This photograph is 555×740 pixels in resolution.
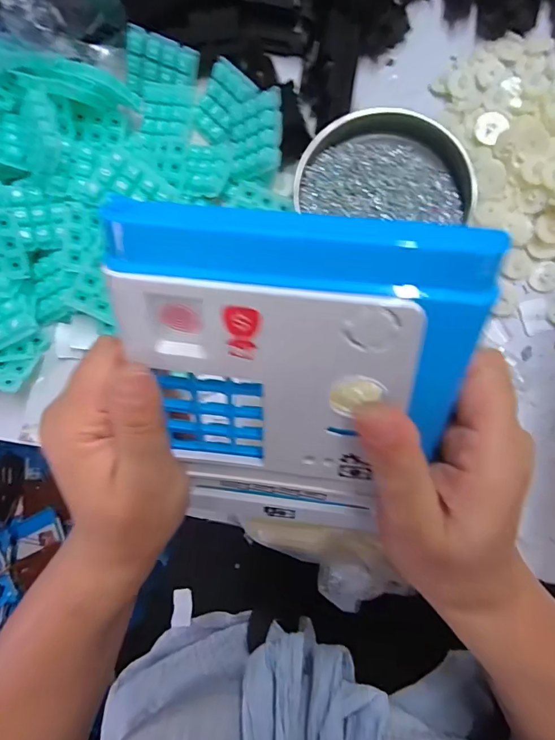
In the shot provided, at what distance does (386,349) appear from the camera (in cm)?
15.2

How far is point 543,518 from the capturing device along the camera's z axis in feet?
1.097

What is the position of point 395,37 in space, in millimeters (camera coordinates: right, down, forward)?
(102, -286, 383)

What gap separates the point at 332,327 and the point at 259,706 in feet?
0.666

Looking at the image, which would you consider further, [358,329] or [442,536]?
[442,536]

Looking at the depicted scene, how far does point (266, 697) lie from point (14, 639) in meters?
0.140

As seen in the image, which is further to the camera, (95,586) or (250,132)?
(250,132)

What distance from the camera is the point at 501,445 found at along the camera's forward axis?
170 mm

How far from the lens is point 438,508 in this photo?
0.178 meters

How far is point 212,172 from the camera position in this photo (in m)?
0.361

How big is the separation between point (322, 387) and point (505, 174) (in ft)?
0.969

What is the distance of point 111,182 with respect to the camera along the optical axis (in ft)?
1.097

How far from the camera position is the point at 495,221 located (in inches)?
13.78

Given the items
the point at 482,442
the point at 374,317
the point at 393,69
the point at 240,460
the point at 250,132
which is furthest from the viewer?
the point at 393,69

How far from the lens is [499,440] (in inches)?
6.70

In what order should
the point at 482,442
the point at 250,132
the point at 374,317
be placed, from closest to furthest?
the point at 374,317, the point at 482,442, the point at 250,132

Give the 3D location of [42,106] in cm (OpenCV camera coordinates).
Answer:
(-16.7, -18.7, 31.5)

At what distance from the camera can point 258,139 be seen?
0.344 meters

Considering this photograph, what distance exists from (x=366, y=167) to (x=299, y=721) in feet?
1.239

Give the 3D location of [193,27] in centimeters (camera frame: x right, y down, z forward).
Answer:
(-6.8, -27.9, 36.2)

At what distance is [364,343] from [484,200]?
0.278 m

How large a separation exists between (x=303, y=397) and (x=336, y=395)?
0.013 m

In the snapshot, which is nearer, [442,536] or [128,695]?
[442,536]
